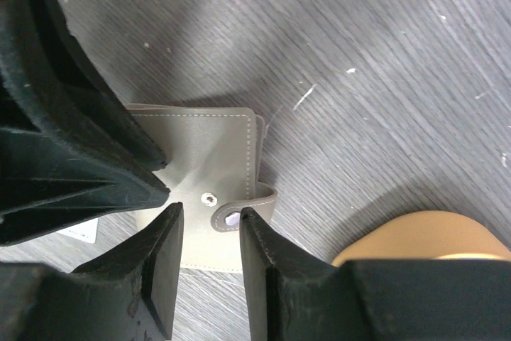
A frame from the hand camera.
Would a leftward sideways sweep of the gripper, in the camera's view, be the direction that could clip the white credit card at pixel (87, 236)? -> Yes.
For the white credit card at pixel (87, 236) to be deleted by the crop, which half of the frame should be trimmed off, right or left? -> Left.
